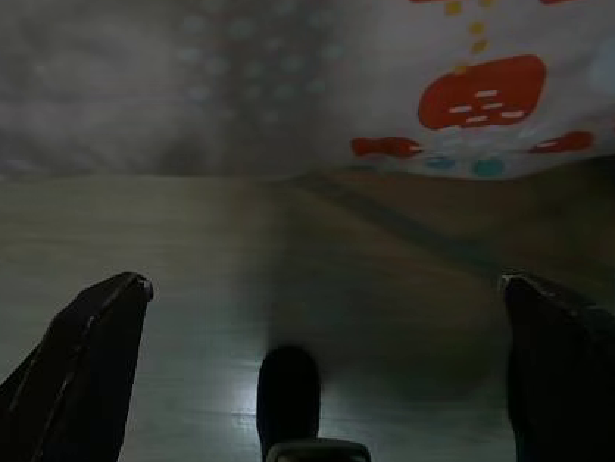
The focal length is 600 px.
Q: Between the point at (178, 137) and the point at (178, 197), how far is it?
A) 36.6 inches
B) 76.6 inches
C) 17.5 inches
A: C
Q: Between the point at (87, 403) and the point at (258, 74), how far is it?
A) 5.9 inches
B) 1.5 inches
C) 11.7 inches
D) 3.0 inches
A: A
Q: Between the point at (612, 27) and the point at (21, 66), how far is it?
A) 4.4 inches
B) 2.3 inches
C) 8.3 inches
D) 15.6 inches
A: C
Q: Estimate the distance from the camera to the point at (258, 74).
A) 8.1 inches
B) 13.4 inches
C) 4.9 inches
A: A
